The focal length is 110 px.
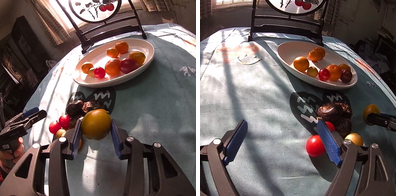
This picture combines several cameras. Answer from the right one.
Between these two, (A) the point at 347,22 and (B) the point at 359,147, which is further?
(A) the point at 347,22

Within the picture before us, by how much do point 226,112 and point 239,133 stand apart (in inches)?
3.55

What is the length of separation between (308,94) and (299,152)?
0.396 ft

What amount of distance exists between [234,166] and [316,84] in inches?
8.15

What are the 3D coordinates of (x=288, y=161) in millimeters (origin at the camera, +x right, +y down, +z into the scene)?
(-10, 88, 127)

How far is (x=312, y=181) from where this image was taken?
0.377 ft

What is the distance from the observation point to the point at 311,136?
0.166 metres

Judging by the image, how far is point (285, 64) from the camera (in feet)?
0.725

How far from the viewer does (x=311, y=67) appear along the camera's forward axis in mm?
246

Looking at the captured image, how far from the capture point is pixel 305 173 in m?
0.121

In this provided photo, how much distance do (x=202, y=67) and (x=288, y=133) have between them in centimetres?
27.2

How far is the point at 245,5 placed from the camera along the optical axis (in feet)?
2.036

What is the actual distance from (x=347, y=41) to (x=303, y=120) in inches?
56.61

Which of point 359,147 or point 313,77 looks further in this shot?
point 313,77

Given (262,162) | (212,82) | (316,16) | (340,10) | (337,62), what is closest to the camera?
(262,162)

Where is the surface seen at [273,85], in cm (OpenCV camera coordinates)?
(-5.2, -2.7, 21.7)

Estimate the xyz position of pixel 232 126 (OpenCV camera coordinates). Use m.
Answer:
(-0.098, 0.046, 0.135)

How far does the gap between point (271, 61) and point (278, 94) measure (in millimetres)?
122

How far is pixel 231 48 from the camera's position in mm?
275

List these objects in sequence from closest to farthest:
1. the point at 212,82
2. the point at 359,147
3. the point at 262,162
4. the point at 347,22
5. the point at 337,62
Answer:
1. the point at 359,147
2. the point at 262,162
3. the point at 212,82
4. the point at 337,62
5. the point at 347,22

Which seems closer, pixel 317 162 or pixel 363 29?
pixel 317 162

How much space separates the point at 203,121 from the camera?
0.118 meters

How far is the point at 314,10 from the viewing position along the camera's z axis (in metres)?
0.369
